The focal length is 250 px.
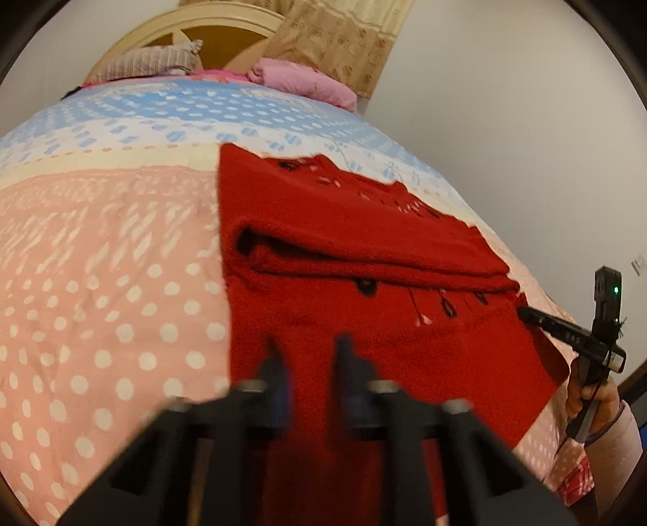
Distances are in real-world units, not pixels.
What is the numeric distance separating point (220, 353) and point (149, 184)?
17.8 centimetres

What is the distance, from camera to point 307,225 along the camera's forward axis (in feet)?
0.550

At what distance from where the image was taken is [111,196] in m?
0.154

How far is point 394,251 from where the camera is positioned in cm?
18.1

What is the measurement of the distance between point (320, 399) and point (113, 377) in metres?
0.097

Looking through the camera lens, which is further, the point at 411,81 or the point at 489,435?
the point at 411,81

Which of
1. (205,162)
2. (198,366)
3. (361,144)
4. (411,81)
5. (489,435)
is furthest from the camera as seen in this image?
(411,81)

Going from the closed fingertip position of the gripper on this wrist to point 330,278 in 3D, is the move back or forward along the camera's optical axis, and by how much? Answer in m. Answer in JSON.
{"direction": "forward", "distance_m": 0.032}

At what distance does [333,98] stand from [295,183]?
4.071ft

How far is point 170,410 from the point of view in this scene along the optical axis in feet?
0.201

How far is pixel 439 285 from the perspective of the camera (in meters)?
0.199

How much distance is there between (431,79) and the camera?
58.47 inches

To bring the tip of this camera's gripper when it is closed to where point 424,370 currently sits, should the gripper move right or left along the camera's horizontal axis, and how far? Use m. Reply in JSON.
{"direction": "right", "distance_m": 0.068}

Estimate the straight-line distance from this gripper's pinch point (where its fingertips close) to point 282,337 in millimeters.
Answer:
22

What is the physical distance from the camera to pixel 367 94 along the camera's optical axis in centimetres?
151.7

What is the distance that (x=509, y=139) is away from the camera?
1041 millimetres

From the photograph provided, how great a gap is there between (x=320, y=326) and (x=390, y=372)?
49 mm

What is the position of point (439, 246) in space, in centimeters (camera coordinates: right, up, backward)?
(12.5, 3.2, -23.2)

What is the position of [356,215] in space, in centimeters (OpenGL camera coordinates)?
(3.3, 5.2, -20.4)

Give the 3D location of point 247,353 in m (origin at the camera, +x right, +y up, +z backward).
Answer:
(-0.033, -0.036, -0.111)

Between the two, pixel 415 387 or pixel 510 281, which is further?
pixel 510 281

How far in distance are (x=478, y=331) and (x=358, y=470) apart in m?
0.161

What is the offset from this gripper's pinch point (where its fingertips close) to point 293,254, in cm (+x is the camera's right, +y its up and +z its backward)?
(-1.4, 4.9, -2.2)

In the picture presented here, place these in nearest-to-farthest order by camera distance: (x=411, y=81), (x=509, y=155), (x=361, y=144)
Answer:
(x=361, y=144), (x=509, y=155), (x=411, y=81)

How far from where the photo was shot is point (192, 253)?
145 millimetres

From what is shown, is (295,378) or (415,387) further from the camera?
(415,387)
